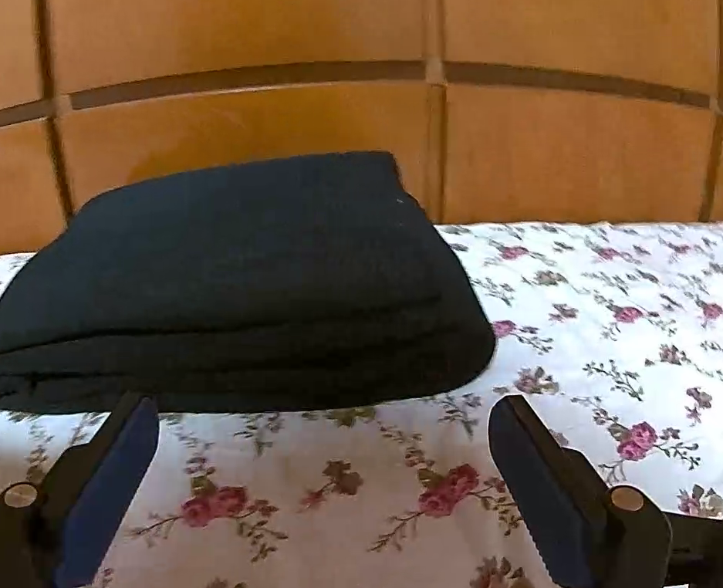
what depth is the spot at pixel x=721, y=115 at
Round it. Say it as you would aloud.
forty-five centimetres
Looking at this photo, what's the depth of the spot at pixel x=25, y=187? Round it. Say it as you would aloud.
forty-two centimetres
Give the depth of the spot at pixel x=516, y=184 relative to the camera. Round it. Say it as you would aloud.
forty-seven centimetres
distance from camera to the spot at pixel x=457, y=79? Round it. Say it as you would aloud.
forty-two centimetres
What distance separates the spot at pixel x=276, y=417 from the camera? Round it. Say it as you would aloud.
twenty-three centimetres
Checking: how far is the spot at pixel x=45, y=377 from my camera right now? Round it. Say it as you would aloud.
twenty-two centimetres
